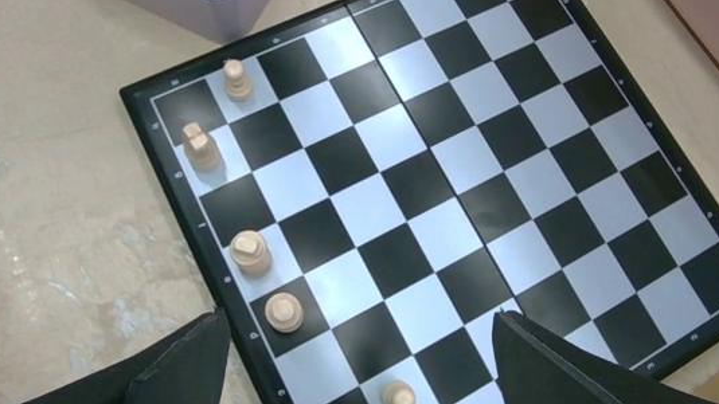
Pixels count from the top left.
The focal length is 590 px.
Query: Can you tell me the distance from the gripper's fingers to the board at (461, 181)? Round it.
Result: about 0.20 m
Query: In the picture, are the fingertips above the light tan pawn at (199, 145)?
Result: no
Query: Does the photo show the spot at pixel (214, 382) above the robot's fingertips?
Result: no
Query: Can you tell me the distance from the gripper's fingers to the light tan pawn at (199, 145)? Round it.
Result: about 0.17 m
